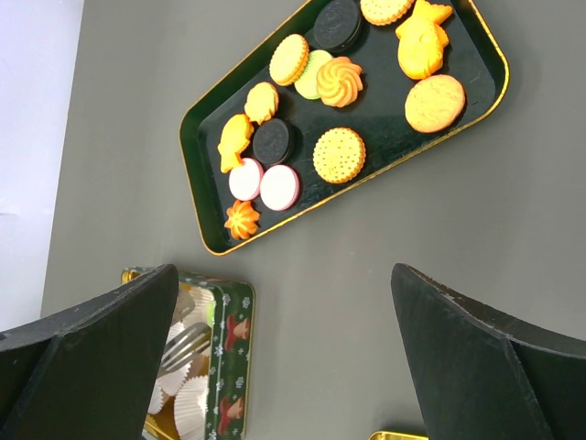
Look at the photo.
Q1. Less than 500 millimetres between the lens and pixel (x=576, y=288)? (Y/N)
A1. Y

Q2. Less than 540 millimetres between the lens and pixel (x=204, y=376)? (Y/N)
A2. Y

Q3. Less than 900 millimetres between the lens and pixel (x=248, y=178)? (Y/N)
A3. Y

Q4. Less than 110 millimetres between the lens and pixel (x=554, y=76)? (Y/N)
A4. N

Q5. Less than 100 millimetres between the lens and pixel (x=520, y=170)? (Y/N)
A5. N

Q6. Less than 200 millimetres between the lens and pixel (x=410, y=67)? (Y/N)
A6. N

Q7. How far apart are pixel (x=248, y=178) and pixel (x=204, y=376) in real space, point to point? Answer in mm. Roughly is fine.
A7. about 208 millimetres

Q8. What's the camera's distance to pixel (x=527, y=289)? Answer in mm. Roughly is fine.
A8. about 233 millimetres

